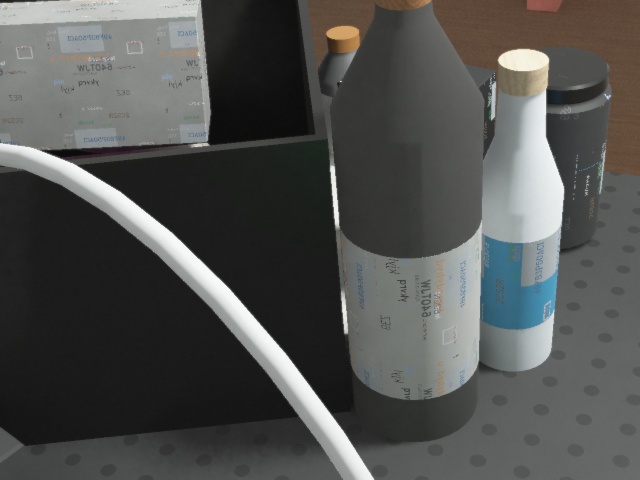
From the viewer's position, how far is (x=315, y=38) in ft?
11.048

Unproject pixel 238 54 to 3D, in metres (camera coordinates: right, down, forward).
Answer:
(-0.079, -0.180, 0.942)

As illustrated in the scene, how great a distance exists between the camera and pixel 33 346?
62.7 centimetres

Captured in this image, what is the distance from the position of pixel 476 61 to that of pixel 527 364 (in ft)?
8.334

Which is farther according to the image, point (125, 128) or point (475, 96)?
point (125, 128)

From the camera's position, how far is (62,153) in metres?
0.992

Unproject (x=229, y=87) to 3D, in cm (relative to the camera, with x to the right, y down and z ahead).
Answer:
(-9.0, -15.1, 96.2)

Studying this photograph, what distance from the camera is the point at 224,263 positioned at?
1.964 ft

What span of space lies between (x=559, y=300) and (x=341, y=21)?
2.835 meters

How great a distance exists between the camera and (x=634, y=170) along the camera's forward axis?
2533mm

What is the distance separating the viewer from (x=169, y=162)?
1.819 ft

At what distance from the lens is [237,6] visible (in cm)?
91.4

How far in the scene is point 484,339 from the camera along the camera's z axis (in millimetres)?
695

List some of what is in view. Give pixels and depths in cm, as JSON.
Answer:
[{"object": "bottle", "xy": [519, 221], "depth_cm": 62.3}]

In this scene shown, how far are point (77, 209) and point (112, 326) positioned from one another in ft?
0.298

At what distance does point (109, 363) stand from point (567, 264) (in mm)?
381

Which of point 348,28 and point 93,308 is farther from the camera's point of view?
point 348,28

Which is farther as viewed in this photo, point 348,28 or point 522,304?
point 348,28
